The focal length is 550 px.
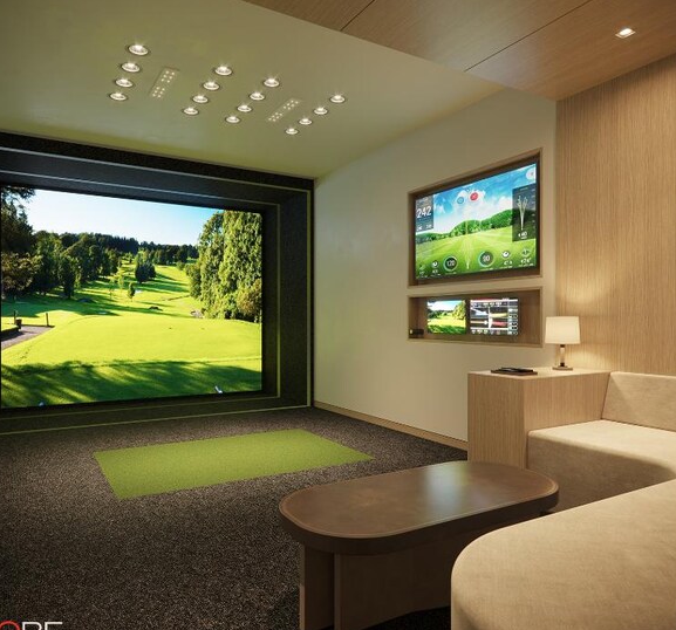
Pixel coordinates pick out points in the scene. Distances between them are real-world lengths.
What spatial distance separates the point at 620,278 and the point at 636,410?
867 millimetres

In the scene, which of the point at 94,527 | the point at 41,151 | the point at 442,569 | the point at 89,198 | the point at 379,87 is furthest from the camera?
the point at 89,198

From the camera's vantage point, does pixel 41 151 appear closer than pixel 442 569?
No

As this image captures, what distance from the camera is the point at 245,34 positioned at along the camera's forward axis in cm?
362

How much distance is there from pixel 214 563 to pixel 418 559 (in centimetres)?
99

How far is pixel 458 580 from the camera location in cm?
138

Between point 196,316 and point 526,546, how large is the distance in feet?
20.1

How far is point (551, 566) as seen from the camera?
1.43 m

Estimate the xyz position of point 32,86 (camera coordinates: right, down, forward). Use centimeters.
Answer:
(-243, -182, 434)

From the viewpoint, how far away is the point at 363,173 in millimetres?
6232

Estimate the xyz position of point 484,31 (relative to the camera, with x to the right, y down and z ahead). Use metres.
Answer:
(0.82, -1.60, 3.10)

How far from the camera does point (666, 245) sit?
11.3 ft

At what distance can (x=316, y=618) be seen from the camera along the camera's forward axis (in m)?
1.99

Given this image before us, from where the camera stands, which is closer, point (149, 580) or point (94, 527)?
point (149, 580)

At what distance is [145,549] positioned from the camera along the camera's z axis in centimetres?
269

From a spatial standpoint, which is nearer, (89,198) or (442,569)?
(442,569)

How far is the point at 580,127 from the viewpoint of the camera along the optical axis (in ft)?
12.9

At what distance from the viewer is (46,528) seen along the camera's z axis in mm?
2958

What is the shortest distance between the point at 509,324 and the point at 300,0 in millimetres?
2984

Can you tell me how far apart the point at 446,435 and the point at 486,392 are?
159 cm

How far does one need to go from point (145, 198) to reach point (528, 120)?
4.61m

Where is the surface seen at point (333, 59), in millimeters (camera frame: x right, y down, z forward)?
(-34, -1851, 3972)

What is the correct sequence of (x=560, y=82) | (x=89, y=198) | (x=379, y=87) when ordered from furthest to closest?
(x=89, y=198) > (x=379, y=87) > (x=560, y=82)
